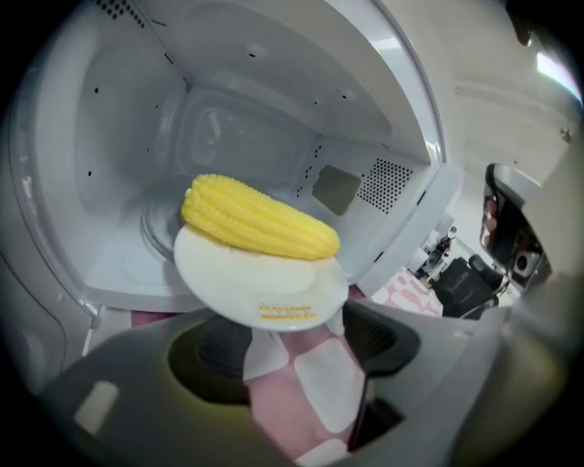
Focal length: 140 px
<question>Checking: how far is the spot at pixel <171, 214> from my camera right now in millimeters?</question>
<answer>Roughly 129 mm from the viewpoint.</answer>
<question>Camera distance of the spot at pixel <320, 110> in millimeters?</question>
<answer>About 176 mm from the camera.</answer>
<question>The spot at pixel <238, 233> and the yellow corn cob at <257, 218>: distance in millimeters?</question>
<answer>Around 17 mm.</answer>
